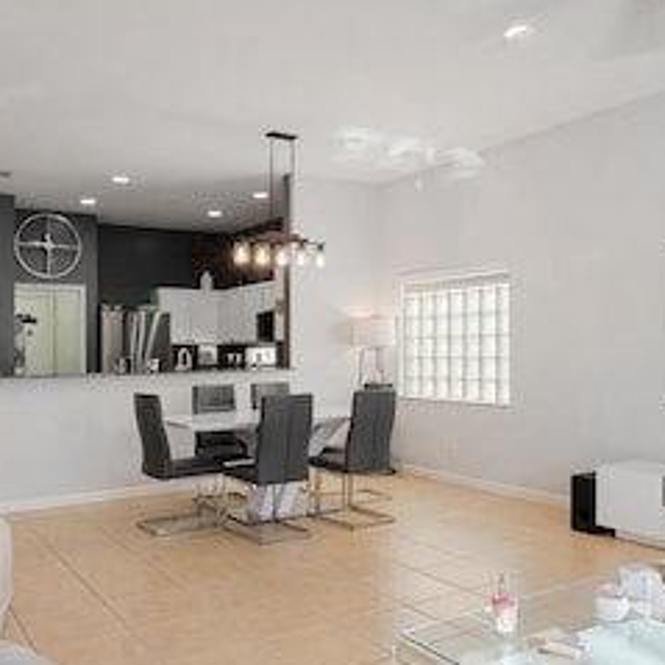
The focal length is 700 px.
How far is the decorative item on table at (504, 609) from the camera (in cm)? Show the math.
Edge pixels: (504, 577), (504, 635)
True size ≈ 19.9 cm
Size in the image = 635 - 577 = 58 px
Distance = focal length * true size / size in the image = 700 * 19.9 / 58 = 240.2 cm
